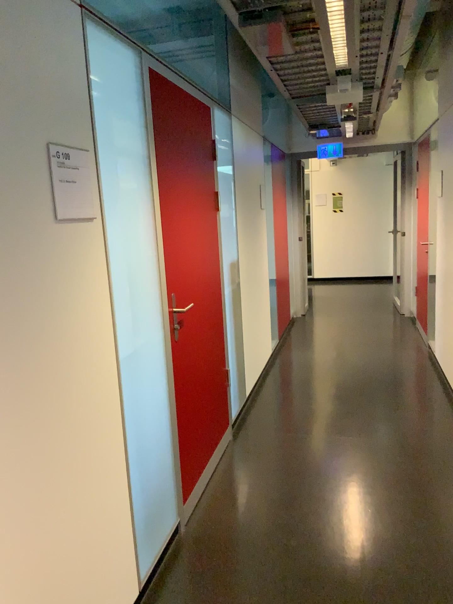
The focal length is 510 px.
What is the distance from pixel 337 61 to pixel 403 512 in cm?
230

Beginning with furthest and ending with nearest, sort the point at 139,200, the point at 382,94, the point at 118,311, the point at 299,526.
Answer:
the point at 382,94, the point at 299,526, the point at 139,200, the point at 118,311

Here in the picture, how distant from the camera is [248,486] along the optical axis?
2762 mm

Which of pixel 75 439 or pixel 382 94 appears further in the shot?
pixel 382 94

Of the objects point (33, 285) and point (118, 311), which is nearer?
point (33, 285)

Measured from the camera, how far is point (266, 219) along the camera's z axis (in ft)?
16.2

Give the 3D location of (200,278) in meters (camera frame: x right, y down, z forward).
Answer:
(-0.14, -0.09, 2.81)

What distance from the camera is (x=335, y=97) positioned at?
3479mm

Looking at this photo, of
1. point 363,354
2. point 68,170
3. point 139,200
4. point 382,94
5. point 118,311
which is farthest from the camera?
point 363,354

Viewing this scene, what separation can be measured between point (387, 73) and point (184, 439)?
8.29 ft

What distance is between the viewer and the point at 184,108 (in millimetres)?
2568

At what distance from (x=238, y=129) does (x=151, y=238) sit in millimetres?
1956

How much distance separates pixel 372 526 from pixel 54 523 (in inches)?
62.3

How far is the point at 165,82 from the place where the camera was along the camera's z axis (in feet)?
7.55

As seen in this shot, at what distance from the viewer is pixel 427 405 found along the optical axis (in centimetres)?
356

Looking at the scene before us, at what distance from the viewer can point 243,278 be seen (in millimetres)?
3854

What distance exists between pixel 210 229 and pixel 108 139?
125 centimetres

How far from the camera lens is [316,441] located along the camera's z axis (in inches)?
128

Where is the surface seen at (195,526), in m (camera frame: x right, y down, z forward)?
(-0.14, 1.10, 2.42)

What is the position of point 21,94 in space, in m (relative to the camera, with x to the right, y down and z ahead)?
(-0.52, -0.51, 1.28)

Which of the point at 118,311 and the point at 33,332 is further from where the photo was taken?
the point at 118,311

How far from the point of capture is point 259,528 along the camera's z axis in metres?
2.39

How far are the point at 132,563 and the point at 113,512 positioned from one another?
0.81 ft
